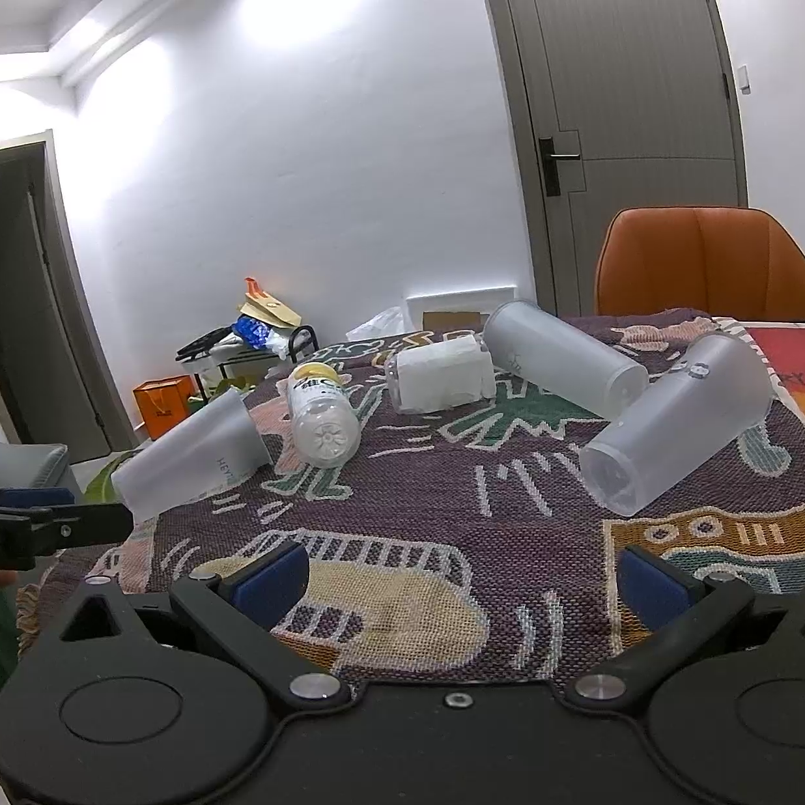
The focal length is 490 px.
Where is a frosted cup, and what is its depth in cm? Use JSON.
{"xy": [718, 392], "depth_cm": 29.7}
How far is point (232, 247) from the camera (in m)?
1.951
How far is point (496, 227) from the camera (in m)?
1.731
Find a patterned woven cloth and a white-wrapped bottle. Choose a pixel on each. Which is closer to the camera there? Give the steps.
Patterned woven cloth: pixel (461, 545), depth ≈ 30.5 cm
White-wrapped bottle: pixel (327, 430), depth ≈ 40.3 cm
Comparison: 30.5 < 40.3
Answer: patterned woven cloth
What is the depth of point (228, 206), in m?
1.857
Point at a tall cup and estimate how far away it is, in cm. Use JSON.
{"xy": [211, 451], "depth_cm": 39.1}
